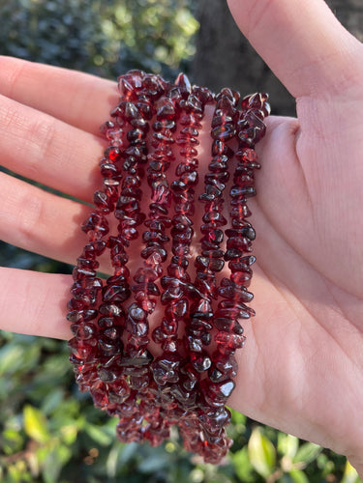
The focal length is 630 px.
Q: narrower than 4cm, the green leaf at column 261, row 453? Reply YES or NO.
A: YES
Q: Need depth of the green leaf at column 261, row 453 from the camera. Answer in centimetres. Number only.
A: 40.0
